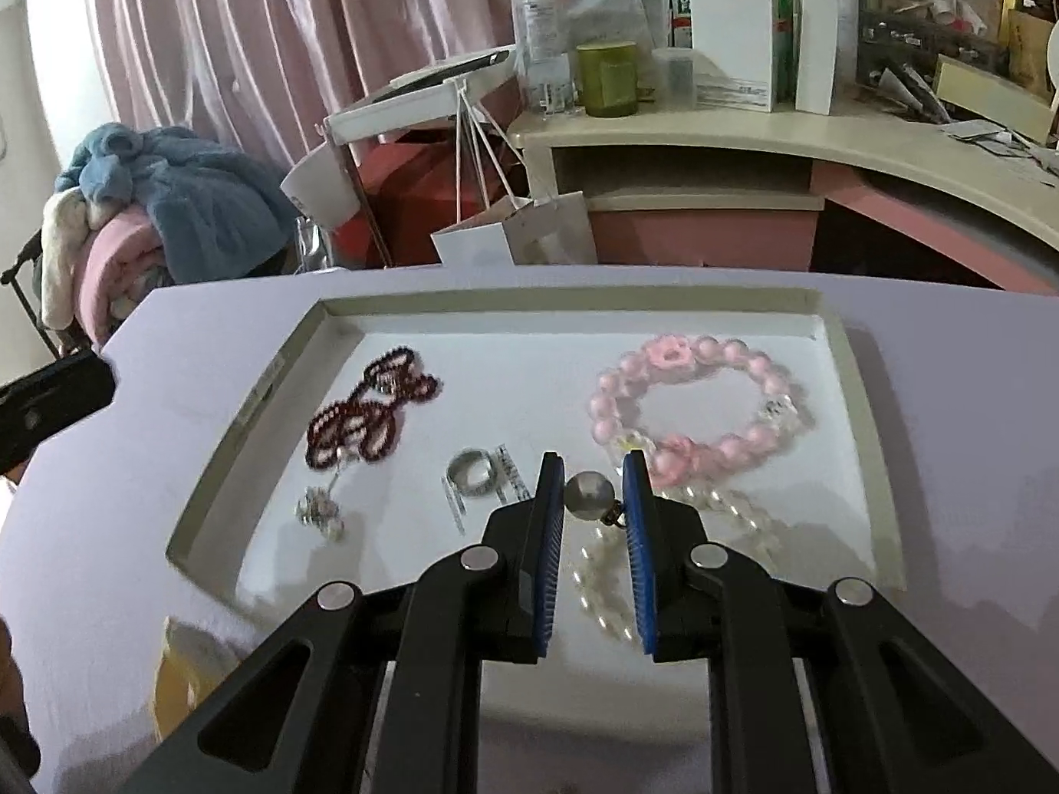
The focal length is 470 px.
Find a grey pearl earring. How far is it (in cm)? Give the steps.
Position in the image: (590, 492)
Edge pixels: (591, 521), (602, 474)
Size in the image = √((602 − 591)² + (521 − 474)²) = 48 px
True size ≈ 1.2 cm
Depth = focal length × true size ÷ size in the image = 470 × 1.2 ÷ 48 = 11.8 cm
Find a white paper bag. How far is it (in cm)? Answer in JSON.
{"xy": [519, 234], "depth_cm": 54.0}
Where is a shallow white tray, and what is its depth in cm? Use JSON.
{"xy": [849, 372], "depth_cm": 18.5}
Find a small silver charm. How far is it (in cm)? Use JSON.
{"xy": [320, 510], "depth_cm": 18.3}
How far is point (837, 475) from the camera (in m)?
0.17
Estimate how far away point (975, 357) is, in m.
0.20
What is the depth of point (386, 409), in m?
0.23
